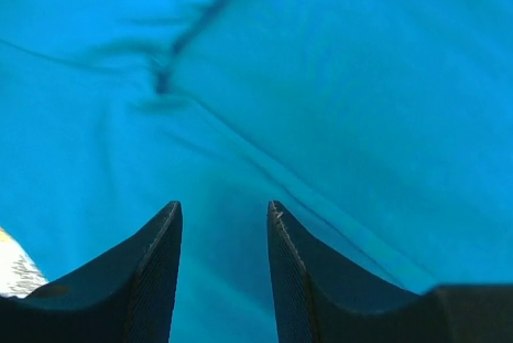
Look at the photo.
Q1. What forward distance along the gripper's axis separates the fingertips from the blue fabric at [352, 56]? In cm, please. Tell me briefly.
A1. About 4.7 cm along the axis.

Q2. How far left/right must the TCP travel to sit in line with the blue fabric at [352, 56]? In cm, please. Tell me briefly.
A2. 4.7 cm to the right, roughly.

